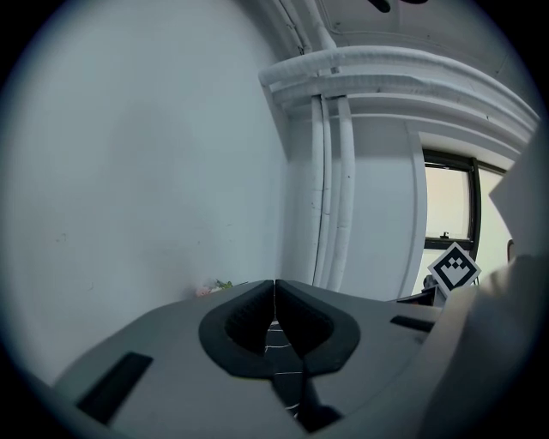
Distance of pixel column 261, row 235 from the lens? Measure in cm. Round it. Somewhere near 87 cm.
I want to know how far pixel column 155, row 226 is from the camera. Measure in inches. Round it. I'd say 12 in.
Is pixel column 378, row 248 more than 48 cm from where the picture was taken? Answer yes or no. yes
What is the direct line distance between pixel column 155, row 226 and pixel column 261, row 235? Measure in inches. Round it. It's about 25 in.
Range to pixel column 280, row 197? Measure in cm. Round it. Maybe 108 cm.
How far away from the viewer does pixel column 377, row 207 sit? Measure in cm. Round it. The camera is 87 cm from pixel column 377, row 207.
